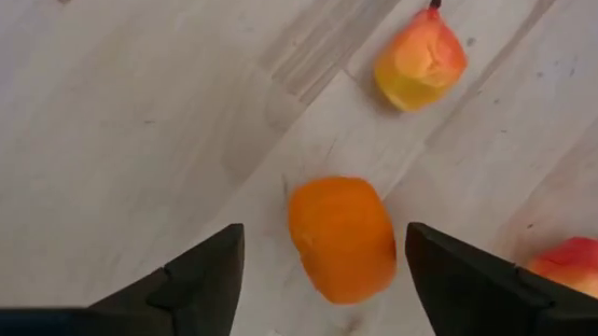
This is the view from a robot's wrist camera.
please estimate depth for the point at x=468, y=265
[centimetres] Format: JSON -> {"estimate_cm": 7.4}
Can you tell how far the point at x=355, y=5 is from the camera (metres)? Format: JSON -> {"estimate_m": 0.139}
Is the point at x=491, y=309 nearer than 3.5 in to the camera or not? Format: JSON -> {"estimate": true}
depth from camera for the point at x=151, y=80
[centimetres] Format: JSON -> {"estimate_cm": 13.3}
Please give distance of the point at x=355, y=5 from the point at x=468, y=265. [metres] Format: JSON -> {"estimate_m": 0.108}
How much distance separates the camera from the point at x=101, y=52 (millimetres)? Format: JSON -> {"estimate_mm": 132}
